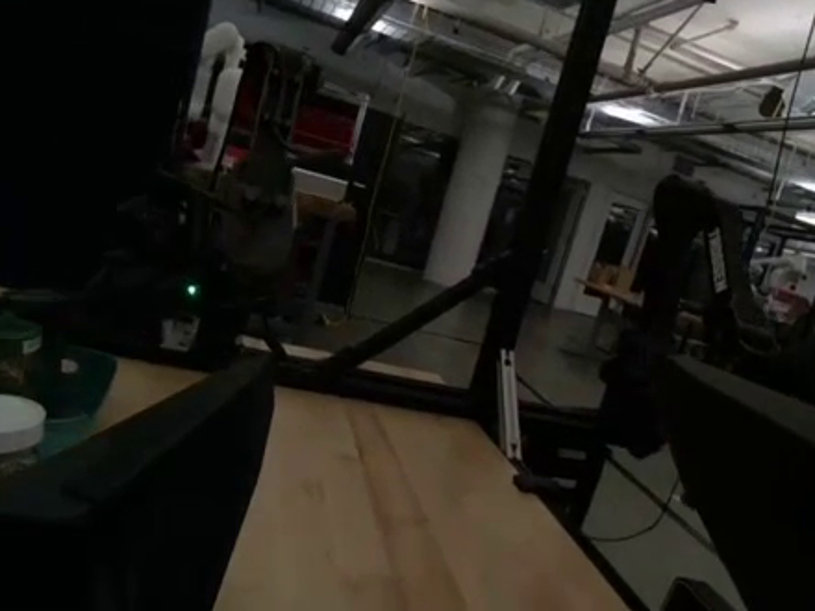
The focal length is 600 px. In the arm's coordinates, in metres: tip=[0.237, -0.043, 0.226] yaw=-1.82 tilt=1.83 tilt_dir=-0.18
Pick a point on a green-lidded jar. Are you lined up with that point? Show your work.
Green-lidded jar: pixel (2, 339)
Spot straight below the gripper: below the image
Error right in the image ≈ -0.277 m
Error up in the image ≈ 0.302 m
Image right, in the arm's axes = (cos(yaw), sin(yaw)) = (cos(-1.82), sin(-1.82)) = (-0.247, -0.969)
Image up, in the arm's axes = (-sin(yaw), cos(yaw)) = (0.969, -0.247)
Move = error right × image right + error up × image up = -0.277 × (-0.247, -0.969) + 0.302 × (0.969, -0.247) = (0.361, 0.194) m
Target = tip + move = (0.237, -0.043) + (0.361, 0.194) = (0.598, 0.151) m
Distance to move = √(0.361² + 0.194²) = 0.410 m
Lined up (within 0.02 m)? 0.410 ≥ 0.02, so no
